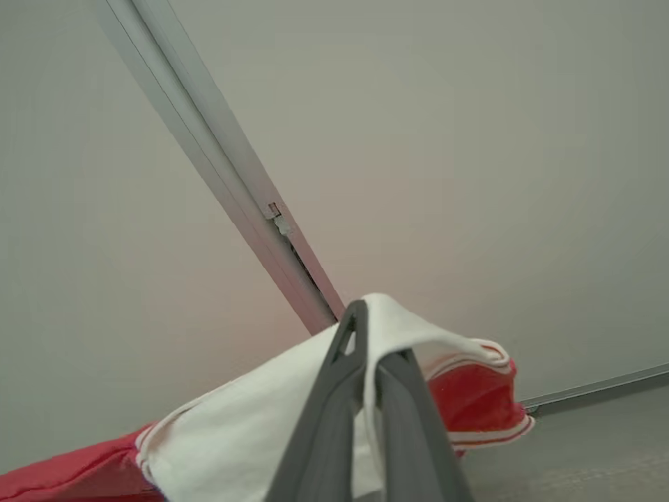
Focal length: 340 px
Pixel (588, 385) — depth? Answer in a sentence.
The camera is 17.7 inches from pixel (588, 385).
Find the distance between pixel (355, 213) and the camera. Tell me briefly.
Looks like 16.7 inches.
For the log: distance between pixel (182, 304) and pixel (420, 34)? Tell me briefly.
Around 17.8 inches, point to point.
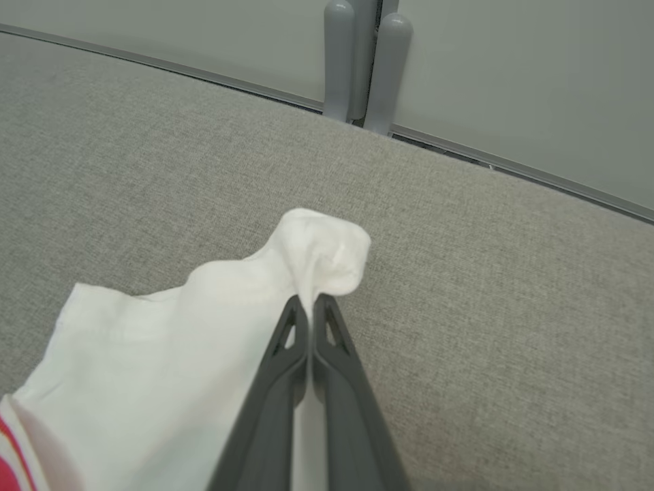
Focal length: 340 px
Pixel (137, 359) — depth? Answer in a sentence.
The camera is 4.6 inches from pixel (137, 359).
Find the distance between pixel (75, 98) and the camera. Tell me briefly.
Looks like 8.4 inches.
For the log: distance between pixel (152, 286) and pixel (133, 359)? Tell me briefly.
Around 1.3 inches, point to point.
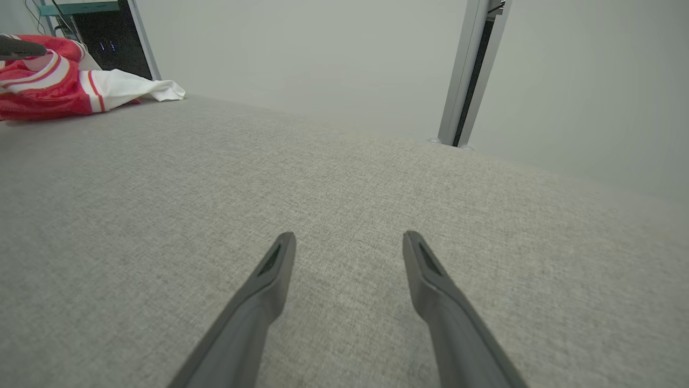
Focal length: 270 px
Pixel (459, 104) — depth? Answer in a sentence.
The camera is 18.8 inches from pixel (459, 104).
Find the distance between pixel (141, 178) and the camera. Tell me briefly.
Looks like 7.5 inches.
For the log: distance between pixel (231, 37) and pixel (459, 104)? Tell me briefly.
Around 23.9 inches, point to point.
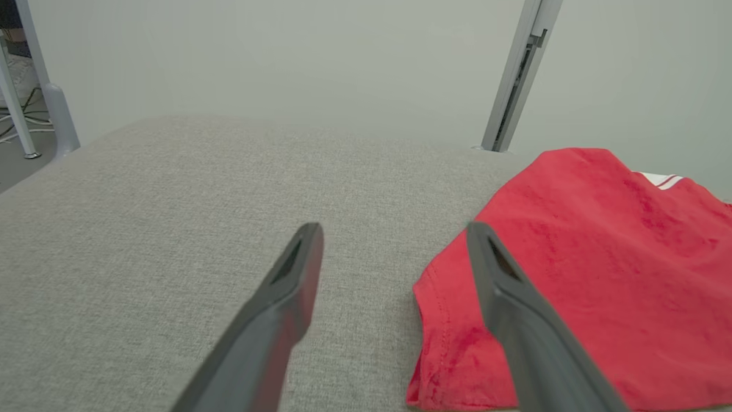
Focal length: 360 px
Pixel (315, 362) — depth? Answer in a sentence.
The camera is 7.6 inches from pixel (315, 362).
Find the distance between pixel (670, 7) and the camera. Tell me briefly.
Looks like 24.9 inches.
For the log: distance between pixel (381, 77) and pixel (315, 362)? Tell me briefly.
Around 26.6 inches, point to point.
